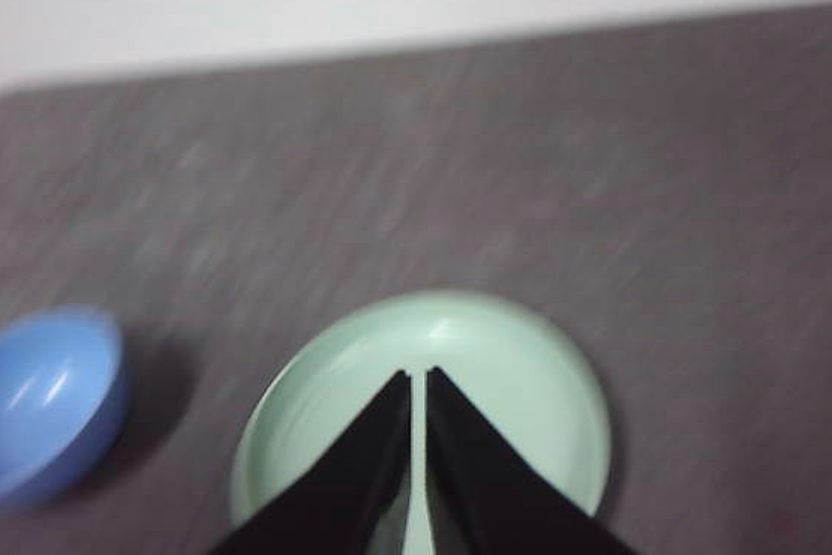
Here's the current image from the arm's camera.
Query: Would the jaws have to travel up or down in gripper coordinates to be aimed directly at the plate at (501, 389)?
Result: down
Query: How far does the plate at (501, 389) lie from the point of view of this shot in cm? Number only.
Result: 40.3
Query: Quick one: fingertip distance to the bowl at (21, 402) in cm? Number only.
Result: 44.8
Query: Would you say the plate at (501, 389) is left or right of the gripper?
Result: right
